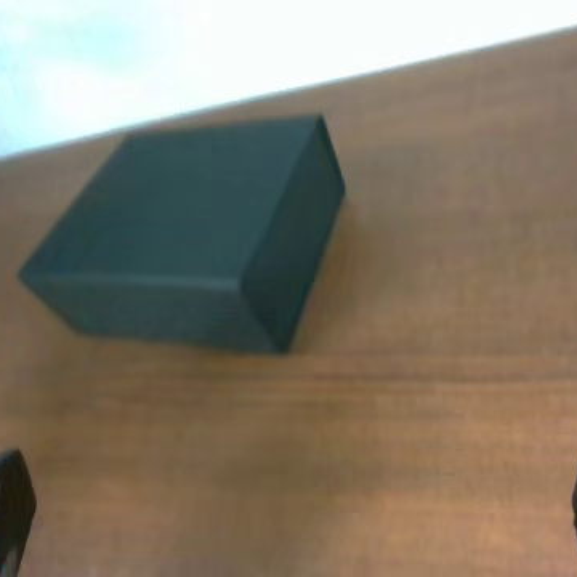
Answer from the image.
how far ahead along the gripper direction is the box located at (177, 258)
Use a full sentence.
Counting only the direction the gripper points, the box located at (177, 258) is ahead of the jaw tips by 25.6 centimetres.
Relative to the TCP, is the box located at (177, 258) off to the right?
Nope.
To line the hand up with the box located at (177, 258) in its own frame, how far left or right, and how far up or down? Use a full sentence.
In the gripper's frame, pointing the fingers straight at the box located at (177, 258) calls for a shift of 9.1 centimetres to the left and 5.8 centimetres down.
